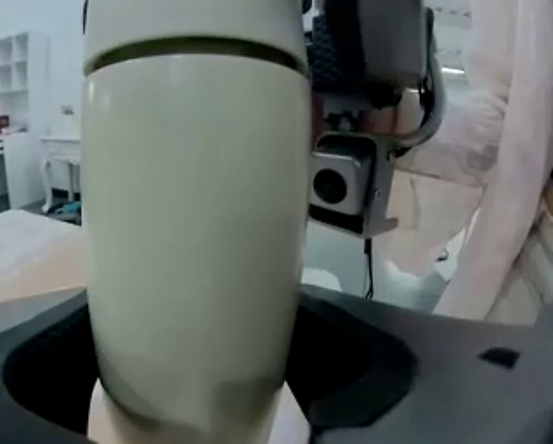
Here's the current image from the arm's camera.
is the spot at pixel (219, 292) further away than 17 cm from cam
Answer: No
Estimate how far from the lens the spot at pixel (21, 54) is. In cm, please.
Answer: 144 cm
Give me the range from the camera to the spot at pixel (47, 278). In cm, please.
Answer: 29 cm
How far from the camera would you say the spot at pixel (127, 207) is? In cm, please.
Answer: 8 cm
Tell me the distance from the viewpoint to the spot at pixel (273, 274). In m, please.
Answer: 0.10 m
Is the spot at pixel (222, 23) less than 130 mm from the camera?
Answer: Yes
